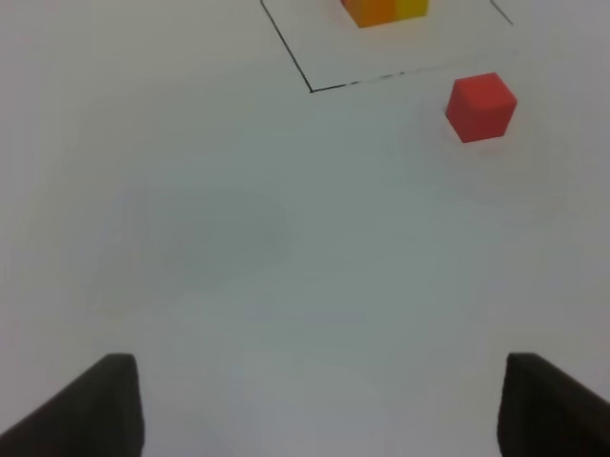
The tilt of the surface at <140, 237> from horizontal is 0 deg.
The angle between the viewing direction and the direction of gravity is 38 deg.
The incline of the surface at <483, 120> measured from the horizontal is 87 deg.
